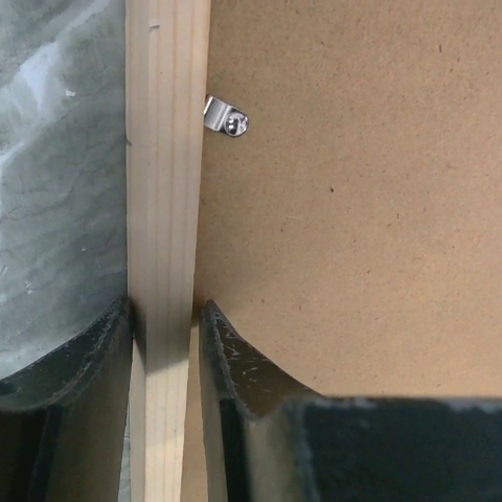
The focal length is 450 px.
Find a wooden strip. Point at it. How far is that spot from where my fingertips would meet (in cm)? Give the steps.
Where the fingertips would meet: pixel (167, 307), depth ≈ 14.9 cm
Wooden strip: pixel (166, 23), depth ≈ 10.5 cm
Forward = object depth - fingertip depth = 10.5 - 14.9 = -4.4 cm
Right of the fingertips ≈ 0.2 cm
Down from the fingertips ≈ -7.1 cm
Distance = sqrt(forward^2 + right^2 + down^2) = sqrt((-4.4)^2 + 0.2^2 + (-7.1)^2) = 8.4 cm
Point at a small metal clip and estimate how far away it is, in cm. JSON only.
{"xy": [225, 119], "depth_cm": 13.0}
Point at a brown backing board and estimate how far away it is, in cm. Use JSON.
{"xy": [413, 251], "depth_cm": 18.5}
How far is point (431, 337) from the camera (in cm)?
21.3
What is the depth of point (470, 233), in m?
0.192
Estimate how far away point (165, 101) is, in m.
0.114
